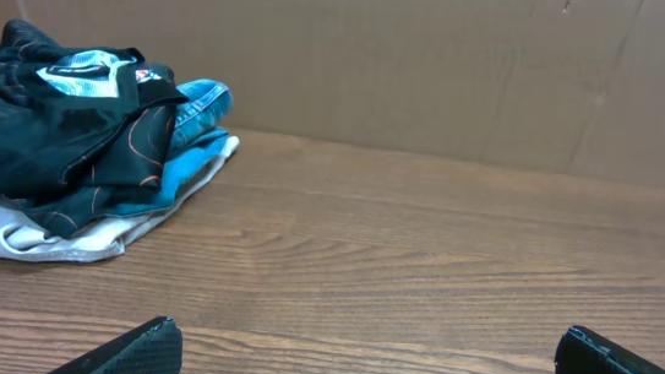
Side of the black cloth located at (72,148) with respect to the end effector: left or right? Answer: left
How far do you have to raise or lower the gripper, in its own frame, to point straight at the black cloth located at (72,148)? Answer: 1.2 inches down
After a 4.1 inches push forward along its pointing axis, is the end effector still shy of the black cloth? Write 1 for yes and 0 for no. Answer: 1
